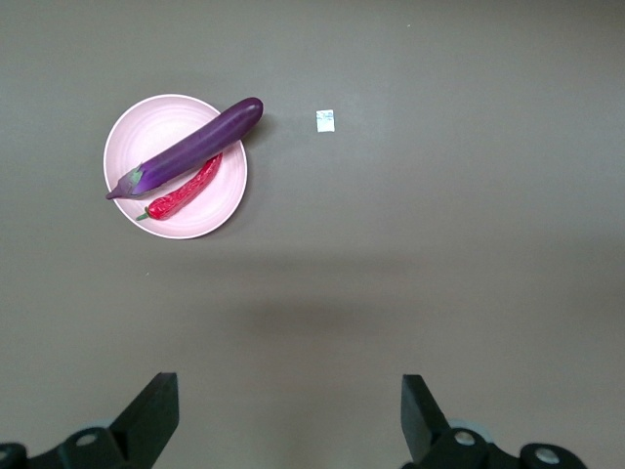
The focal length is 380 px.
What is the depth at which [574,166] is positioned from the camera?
560 mm

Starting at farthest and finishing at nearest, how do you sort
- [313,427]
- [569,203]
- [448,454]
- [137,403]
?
[313,427]
[569,203]
[137,403]
[448,454]

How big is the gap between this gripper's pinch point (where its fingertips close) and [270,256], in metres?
0.41

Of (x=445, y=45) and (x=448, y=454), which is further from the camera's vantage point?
(x=445, y=45)

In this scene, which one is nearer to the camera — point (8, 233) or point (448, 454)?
point (448, 454)

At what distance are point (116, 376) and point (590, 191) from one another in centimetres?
78.7

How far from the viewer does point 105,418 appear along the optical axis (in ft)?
1.99

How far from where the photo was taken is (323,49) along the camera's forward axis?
0.53 meters

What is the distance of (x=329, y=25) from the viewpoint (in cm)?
52.5

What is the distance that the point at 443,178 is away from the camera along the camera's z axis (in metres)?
0.56

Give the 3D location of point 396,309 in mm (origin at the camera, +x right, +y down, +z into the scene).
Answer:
(127, 110, 589)

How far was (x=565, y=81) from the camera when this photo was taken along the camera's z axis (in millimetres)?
541

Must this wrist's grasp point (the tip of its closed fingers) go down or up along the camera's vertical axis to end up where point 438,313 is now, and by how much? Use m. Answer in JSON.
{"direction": "down", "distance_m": 0.054}

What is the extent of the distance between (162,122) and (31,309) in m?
0.35

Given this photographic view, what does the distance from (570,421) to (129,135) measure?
0.83m

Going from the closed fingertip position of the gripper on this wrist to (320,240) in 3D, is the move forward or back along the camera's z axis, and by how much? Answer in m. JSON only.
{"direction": "forward", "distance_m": 0.406}

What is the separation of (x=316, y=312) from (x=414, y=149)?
284mm

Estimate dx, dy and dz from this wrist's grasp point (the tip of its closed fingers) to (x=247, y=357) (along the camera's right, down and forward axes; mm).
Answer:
(-97, 124, 432)

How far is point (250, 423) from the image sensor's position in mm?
613

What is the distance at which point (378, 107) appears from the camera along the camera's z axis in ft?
1.78

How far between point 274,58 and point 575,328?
0.62 metres

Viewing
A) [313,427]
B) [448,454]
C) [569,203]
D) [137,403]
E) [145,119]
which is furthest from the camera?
[313,427]

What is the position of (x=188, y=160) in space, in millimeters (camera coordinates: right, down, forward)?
(-167, -103, 497)

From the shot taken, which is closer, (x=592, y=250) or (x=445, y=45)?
(x=445, y=45)

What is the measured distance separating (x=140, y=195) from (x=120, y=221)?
0.05 m

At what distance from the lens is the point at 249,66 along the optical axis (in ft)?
1.75

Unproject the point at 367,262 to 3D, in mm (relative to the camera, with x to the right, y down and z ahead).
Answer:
(79, 36, 577)
